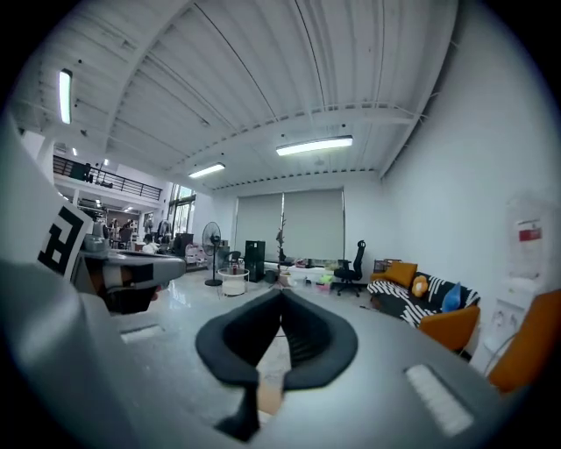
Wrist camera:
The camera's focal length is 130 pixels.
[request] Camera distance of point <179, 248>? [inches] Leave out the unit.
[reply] 177.1
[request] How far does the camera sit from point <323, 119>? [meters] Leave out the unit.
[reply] 1.603
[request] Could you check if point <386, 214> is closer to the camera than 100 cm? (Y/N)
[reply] N
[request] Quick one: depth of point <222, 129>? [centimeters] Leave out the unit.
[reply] 199.1
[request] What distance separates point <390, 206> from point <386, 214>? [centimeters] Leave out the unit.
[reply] 24.3
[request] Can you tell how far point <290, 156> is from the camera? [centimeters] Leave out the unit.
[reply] 295.8
